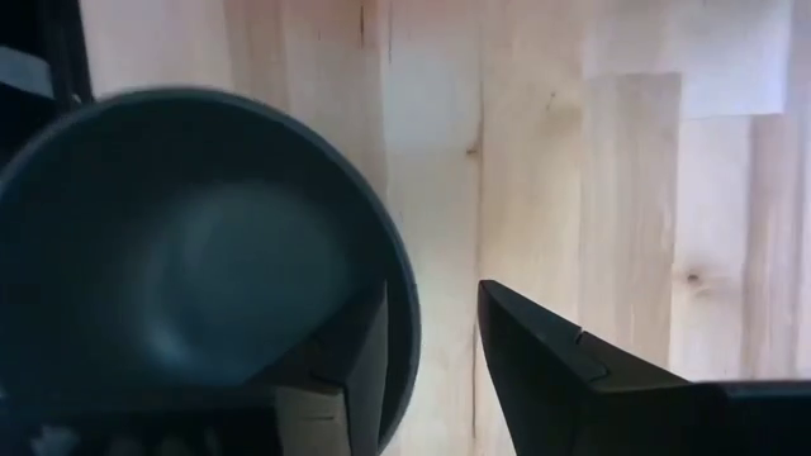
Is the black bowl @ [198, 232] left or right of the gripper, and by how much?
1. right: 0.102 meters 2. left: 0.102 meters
2
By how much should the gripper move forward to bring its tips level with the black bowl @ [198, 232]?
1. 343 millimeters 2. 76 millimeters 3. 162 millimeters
2
